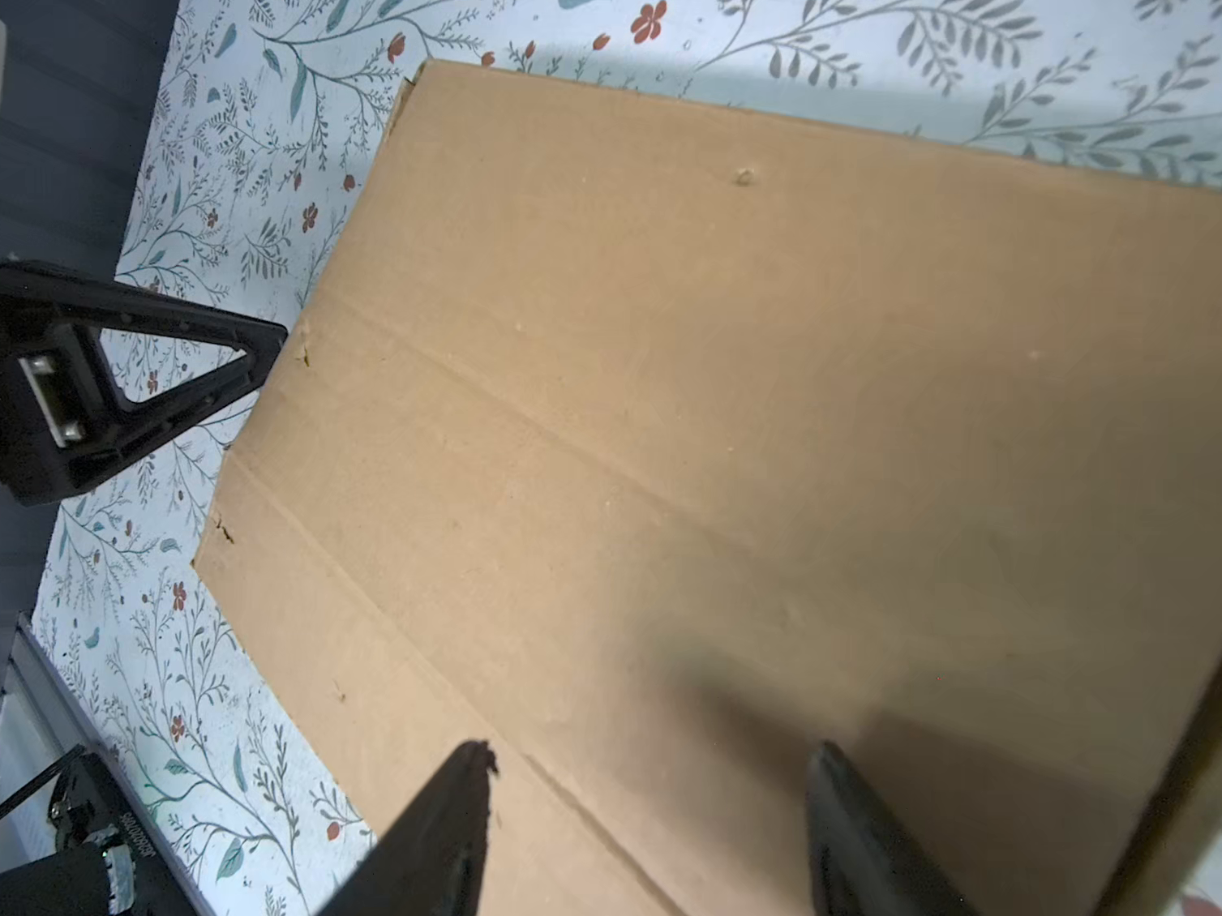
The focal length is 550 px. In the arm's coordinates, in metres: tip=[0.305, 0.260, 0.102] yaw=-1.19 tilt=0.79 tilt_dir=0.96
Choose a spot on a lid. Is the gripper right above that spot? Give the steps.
Lid: at (738, 409)
Going straight down, the gripper lands at: (702, 729)
Error right in the picture ≈ 0.009 m
Error up in the picture ≈ 0.066 m
Picture right, in the arm's axes = (cos(yaw), sin(yaw)) = (cos(-1.19), sin(-1.19)) = (0.372, -0.928)
Picture up, in the arm's axes = (-sin(yaw), cos(yaw)) = (0.928, 0.372)
Move = error right × picture right + error up × picture up = 0.009 × (0.372, -0.928) + 0.066 × (0.928, 0.372) = (0.065, 0.016) m
Target = tip + move = (0.305, 0.260) + (0.065, 0.016) = (0.370, 0.276) m
Distance to move = √(0.065² + 0.016²) = 0.067 m
Lined up (within 0.02 m)? 0.067 ≥ 0.02, so no
